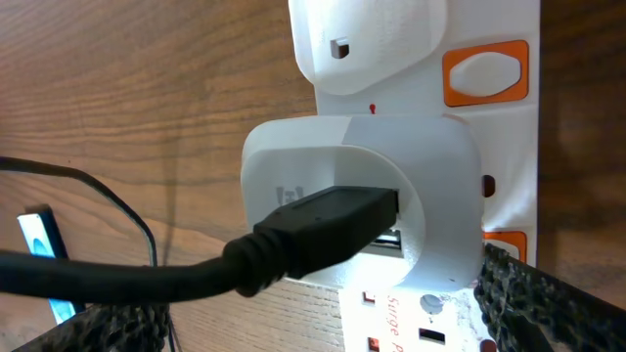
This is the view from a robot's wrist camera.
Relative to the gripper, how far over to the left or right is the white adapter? 2.5 cm to the right
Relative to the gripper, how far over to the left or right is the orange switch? 4.7 cm to the right
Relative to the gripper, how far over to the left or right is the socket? 5.5 cm to the right
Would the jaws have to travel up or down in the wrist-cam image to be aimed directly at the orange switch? up
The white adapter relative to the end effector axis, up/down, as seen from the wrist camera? 4.5 cm up
